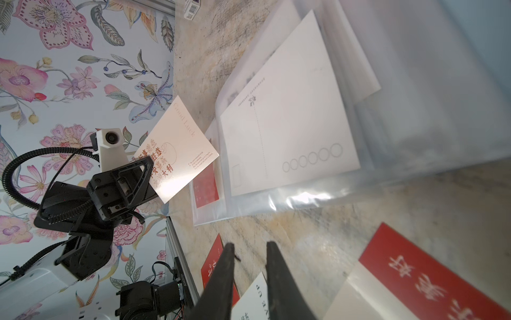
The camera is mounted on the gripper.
Relative to the gripper, the white card near x=290, y=143 is on the right.
Pointing the fingers straight at the red card near x=210, y=261 calls for a shift of 8 cm left and 23 cm down.
Aligning the fingers with the white card near x=290, y=143, as seen in the wrist camera, takes a vertical move of 4 cm up.
